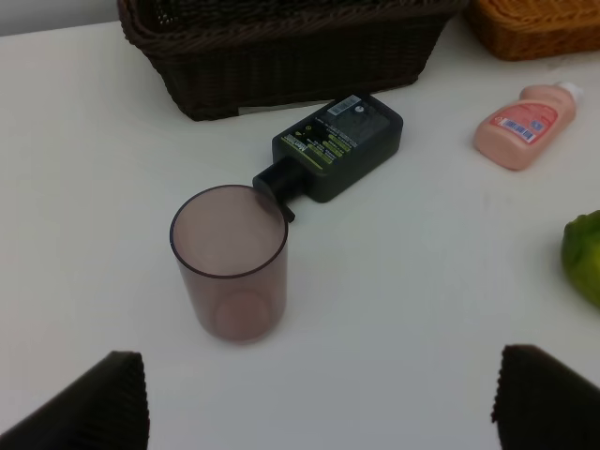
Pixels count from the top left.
Input: which of the cup at pixel 230,262 and pixel 515,233 does the camera see from farther away
Options: the cup at pixel 230,262 | pixel 515,233
Output: pixel 515,233
Input: depth from camera for pixel 339,160
Options: 44.9 centimetres | 168.5 centimetres | 87.0 centimetres
Output: 44.9 centimetres
Input: I'd like to know the distance between pixel 515,233 and the cup at pixel 230,262.
Options: 22.9 centimetres | 7.6 centimetres | 39.7 centimetres | 13.2 centimetres
Output: 22.9 centimetres
Input: I'd like the distance from the camera to pixel 53,402.
Options: 9.7 centimetres | 20.6 centimetres
Output: 9.7 centimetres
Input: Pixel 234,41 is further than pixel 340,365 by how much?
Options: 1.9 centimetres | 6.7 centimetres | 3.6 centimetres | 12.6 centimetres
Output: 6.7 centimetres
Input: Q: distance between pixel 425,52 and pixel 339,160?
Options: 16.0 centimetres | 9.2 centimetres
Output: 16.0 centimetres
Input: At what distance from the camera does pixel 425,52 appear?
Options: 112.5 centimetres | 53.1 centimetres
Output: 53.1 centimetres
Input: Tell me how far it is between pixel 397,408 and pixel 53,402.
Options: 17.7 centimetres | 30.0 centimetres
Output: 30.0 centimetres
